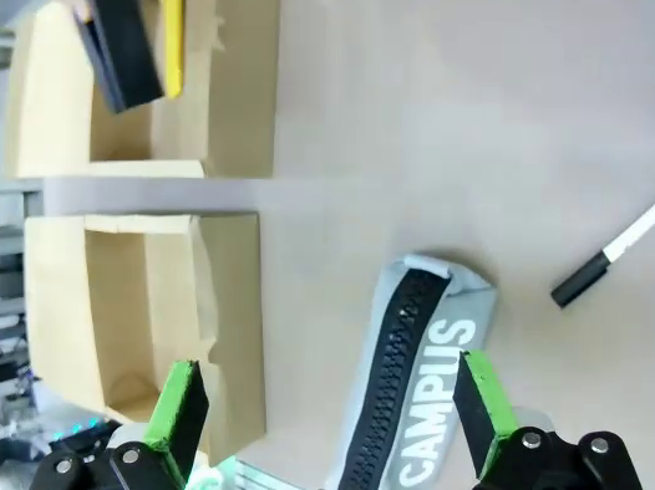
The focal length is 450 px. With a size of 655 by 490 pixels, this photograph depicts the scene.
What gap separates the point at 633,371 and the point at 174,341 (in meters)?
0.41

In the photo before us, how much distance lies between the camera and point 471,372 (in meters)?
0.13

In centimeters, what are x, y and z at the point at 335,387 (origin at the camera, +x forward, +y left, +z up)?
(36.0, -0.7, -11.7)

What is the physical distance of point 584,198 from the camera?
0.945 ft

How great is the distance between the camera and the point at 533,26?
29.6 cm

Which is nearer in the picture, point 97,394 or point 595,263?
point 595,263

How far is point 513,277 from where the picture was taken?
309 millimetres

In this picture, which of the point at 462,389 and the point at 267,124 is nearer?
the point at 462,389

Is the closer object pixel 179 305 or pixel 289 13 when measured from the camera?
pixel 289 13

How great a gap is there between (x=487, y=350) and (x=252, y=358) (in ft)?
0.64

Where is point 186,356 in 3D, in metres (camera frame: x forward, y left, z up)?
(0.422, 0.139, -0.110)

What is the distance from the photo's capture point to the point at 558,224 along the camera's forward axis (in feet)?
0.97

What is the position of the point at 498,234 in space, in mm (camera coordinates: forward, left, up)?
(312, -124, 8)

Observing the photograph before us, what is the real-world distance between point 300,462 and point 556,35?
41.3 cm

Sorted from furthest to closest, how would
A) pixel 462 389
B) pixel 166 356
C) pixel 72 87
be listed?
1. pixel 166 356
2. pixel 72 87
3. pixel 462 389

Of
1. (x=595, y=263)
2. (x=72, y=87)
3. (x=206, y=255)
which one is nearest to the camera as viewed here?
(x=595, y=263)

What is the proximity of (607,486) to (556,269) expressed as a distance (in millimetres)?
242

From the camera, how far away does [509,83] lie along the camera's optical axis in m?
0.31

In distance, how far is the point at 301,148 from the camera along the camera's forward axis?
14.46 inches

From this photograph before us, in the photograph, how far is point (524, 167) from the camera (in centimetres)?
30.4

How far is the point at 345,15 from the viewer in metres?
0.35

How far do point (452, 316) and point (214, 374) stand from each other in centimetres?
19.7

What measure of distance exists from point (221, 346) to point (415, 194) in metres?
0.19
